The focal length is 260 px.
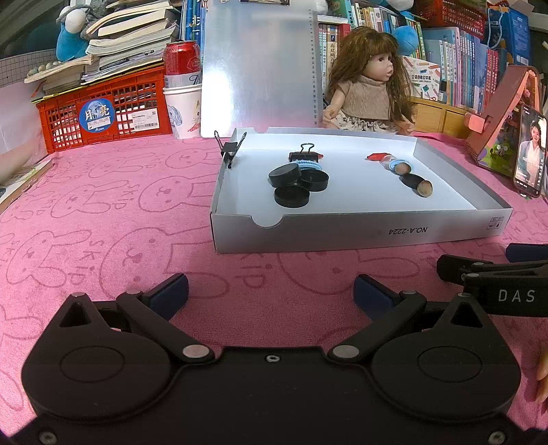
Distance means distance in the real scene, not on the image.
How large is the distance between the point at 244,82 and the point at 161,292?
1.353 feet

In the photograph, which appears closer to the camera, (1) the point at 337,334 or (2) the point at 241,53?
(1) the point at 337,334

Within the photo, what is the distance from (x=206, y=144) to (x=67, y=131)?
1.297ft

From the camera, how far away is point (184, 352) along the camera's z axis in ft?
0.190

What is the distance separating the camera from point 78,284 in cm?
14.6

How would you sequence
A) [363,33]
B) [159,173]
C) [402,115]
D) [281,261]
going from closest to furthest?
[281,261], [159,173], [363,33], [402,115]

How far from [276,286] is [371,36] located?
0.446 meters

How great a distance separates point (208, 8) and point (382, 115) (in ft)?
1.316

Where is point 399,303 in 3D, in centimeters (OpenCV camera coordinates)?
(4.7, 3.2, 8.1)

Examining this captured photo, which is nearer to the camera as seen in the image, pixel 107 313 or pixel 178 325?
pixel 107 313

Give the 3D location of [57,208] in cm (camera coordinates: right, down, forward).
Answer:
(-26.6, -0.8, 23.3)

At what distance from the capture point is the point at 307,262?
7.03 inches

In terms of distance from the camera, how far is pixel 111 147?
42.7 cm

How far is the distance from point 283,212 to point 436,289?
0.144m

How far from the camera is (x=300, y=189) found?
24.9cm

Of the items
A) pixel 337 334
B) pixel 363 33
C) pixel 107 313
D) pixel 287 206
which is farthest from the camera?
pixel 363 33

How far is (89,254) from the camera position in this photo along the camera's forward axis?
0.175m

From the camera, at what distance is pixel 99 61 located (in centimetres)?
36.5

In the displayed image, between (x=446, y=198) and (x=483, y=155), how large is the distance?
24.9 centimetres

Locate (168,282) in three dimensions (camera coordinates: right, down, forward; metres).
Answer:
(-0.054, 0.035, 0.123)

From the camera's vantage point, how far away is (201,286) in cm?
15.8

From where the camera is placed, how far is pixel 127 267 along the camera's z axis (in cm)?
16.7
